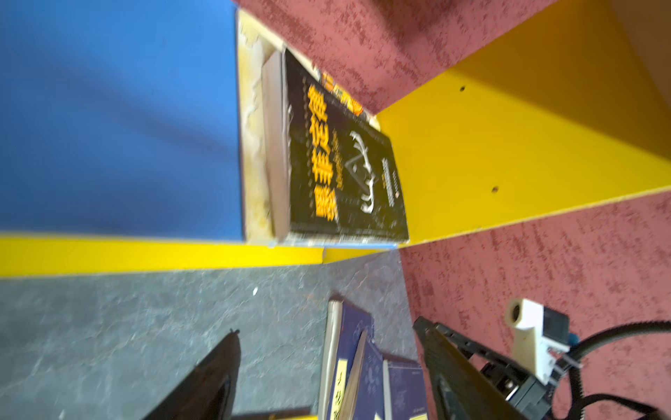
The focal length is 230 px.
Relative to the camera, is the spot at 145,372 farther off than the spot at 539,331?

Nope

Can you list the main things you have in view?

Books, yellow and blue shelving, gripper fingers, a cable, a reddish patterned surface.

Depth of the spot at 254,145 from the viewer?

Roughly 0.18 m.

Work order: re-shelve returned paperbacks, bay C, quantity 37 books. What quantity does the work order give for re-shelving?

37 books

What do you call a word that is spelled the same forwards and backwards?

It is called a palindrome.

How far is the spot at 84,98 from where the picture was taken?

Somewhere near 0.11 m.

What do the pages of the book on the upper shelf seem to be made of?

They seem to be made of paper.

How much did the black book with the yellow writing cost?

Can't tell from the photo.

